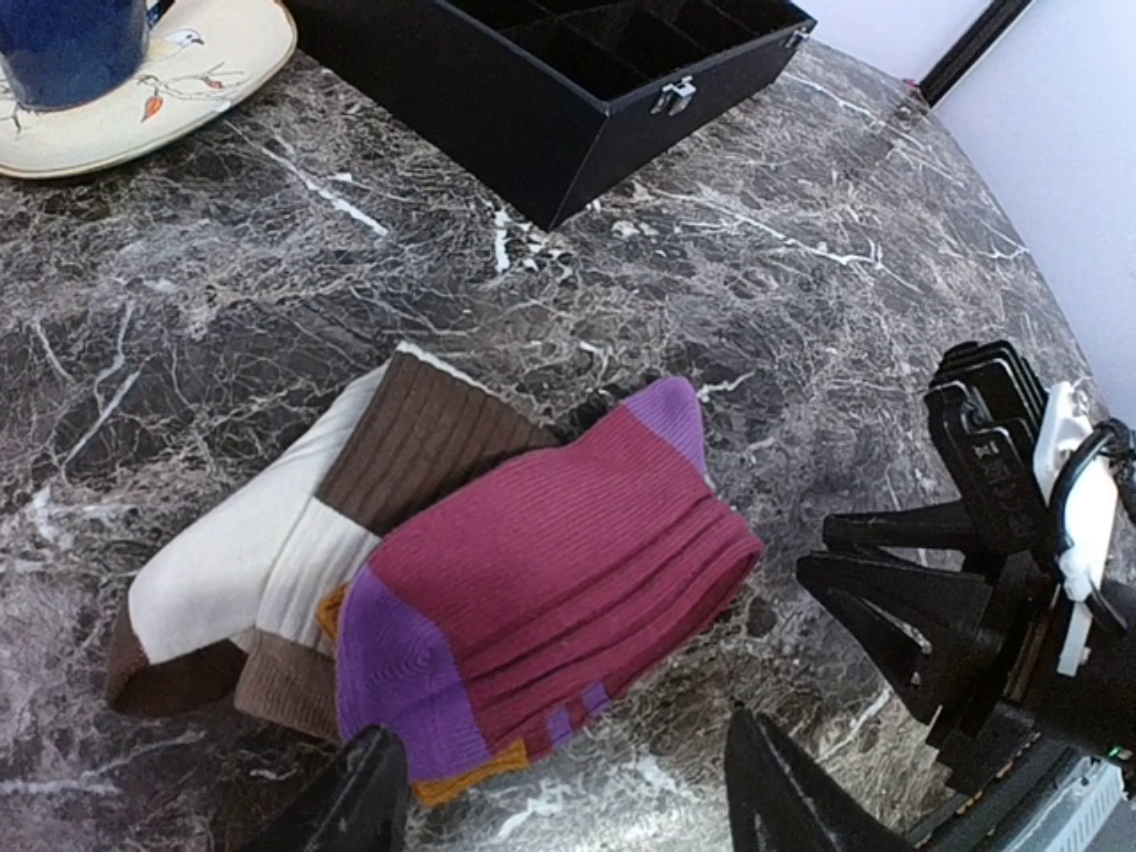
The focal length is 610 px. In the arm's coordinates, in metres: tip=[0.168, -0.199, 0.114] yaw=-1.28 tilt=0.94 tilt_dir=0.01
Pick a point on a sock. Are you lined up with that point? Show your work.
Sock: at (515, 607)
Where the gripper would land if lowered vertically: (467, 732)
Offset right in the image: about 0.015 m
Offset up in the image: about 0.038 m
Image right, in the arm's axes = (cos(yaw), sin(yaw)) = (cos(-1.28), sin(-1.28)) = (0.287, -0.958)
Image up, in the arm's axes = (-sin(yaw), cos(yaw)) = (0.958, 0.287)
Move = offset right * image right + offset up * image up = 0.015 * (0.287, -0.958) + 0.038 * (0.958, 0.287) = (0.041, -0.003) m
Target = tip + move = (0.168, -0.199) + (0.041, -0.003) = (0.209, -0.202) m
Length of the move = sqrt(0.041^2 + (-0.003)^2) = 0.041 m
Lined up (within 0.02 m)? 0.041 >= 0.02, so no
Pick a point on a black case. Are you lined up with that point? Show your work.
Black case: at (554, 96)
Where the gripper would land if lowered vertically: (467, 732)
Offset right in the image: about 0.014 m
Offset up in the image: about 0.230 m
Image right, in the arm's axes = (cos(yaw), sin(yaw)) = (cos(-1.28), sin(-1.28)) = (0.287, -0.958)
Image up, in the arm's axes = (-sin(yaw), cos(yaw)) = (0.958, 0.287)
Move = offset right * image right + offset up * image up = 0.014 * (0.287, -0.958) + 0.230 * (0.958, 0.287) = (0.224, 0.053) m
Target = tip + move = (0.168, -0.199) + (0.224, 0.053) = (0.392, -0.146) m
Length of the move = sqrt(0.224^2 + 0.053^2) = 0.230 m
Lined up (within 0.02 m)? 0.230 >= 0.02, so no
